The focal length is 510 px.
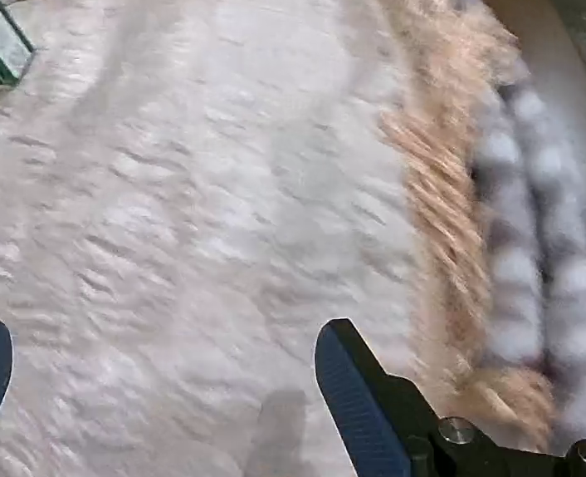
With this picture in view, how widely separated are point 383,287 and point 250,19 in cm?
12.2

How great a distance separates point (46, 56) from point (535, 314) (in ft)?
0.737

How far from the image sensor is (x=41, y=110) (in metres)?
0.188

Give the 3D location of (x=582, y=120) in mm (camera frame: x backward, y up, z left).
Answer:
(-181, 43, -121)

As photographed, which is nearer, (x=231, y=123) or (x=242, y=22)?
(x=231, y=123)

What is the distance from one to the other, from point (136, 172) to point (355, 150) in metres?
0.071

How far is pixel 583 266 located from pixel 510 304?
3.3 cm

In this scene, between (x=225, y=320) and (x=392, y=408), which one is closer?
(x=392, y=408)

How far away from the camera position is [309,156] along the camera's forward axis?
0.162m

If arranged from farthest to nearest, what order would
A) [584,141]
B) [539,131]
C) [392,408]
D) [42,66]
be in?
[42,66] > [584,141] > [539,131] > [392,408]

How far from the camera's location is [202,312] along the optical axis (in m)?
0.143

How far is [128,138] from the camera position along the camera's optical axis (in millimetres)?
167

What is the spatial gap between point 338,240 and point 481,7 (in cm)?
10.9

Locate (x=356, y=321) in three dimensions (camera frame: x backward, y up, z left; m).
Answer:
(-0.144, -0.023, -0.019)

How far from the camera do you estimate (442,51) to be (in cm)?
16.3

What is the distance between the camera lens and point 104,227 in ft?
0.490

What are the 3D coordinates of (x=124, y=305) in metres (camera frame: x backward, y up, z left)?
(-0.140, -0.020, 0.047)

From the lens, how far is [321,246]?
15.0 centimetres

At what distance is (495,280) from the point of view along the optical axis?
0.438ft

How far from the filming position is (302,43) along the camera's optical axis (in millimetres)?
189

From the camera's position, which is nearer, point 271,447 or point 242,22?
point 271,447

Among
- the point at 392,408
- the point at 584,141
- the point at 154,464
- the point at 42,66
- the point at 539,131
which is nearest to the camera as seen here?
the point at 392,408

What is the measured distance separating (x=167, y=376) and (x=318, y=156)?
0.265ft
